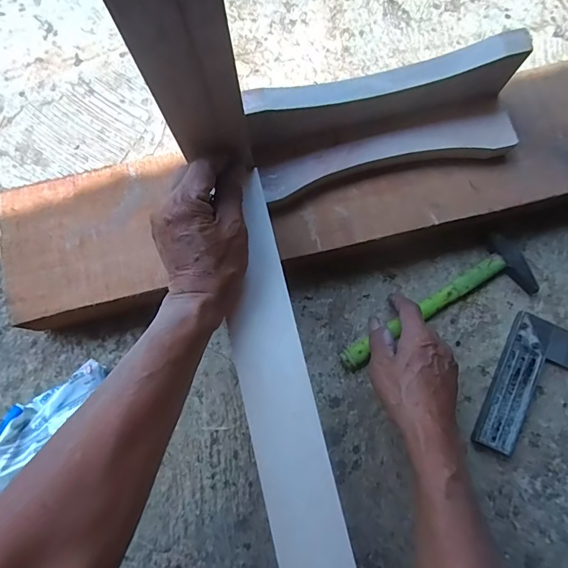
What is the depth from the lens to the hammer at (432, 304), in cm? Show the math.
Opposite edges: (339, 354), (532, 272)
Physical size across the view ≈ 23.9 cm
Size in pixels = √((532 - 339)² + (354 - 272)²) = 210 px
Focal length ≈ 410 px
Distance = focal length · physical size / size in pixels = 410 · 23.9 / 210 = 46.7 cm
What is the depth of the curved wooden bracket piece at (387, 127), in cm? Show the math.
Opposite edges: (244, 113), (533, 47)
Physical size across the view ≈ 28.8 cm
Size in pixels = √((533 - 244)² + (113 - 47)²) = 296 px
Distance = focal length · physical size / size in pixels = 410 · 28.8 / 296 = 39.9 cm
